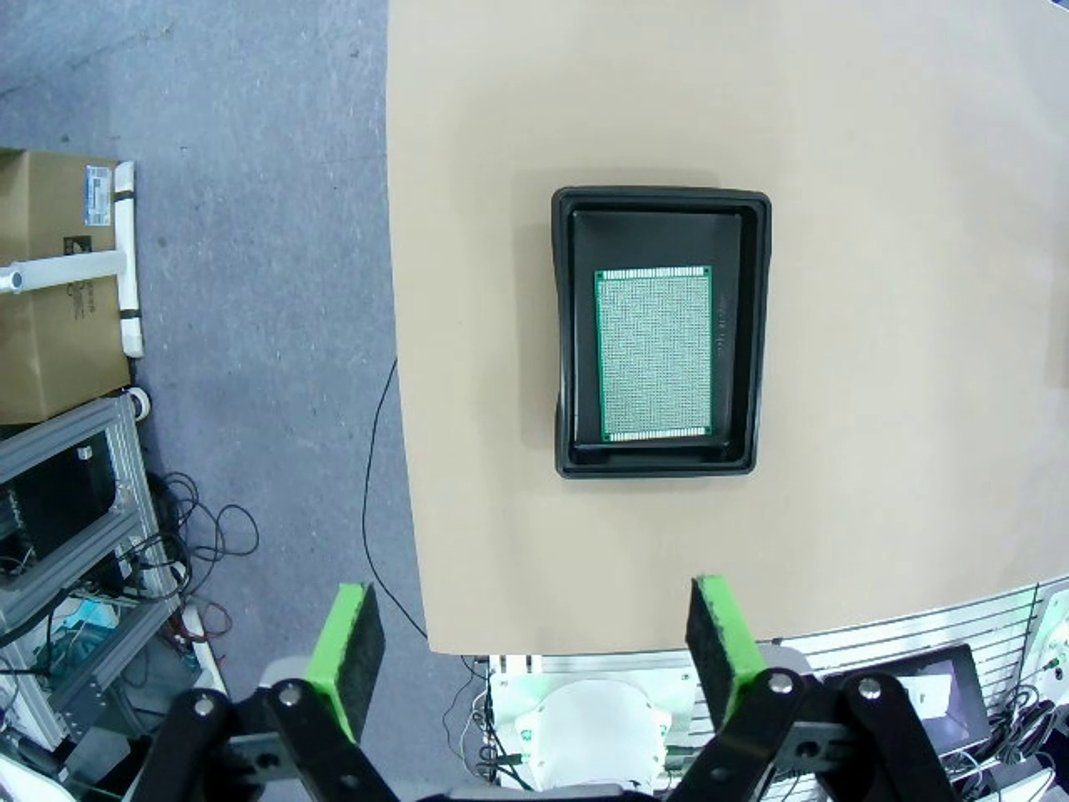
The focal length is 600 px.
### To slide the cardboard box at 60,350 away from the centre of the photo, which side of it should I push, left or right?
right

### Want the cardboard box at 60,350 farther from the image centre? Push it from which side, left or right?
right

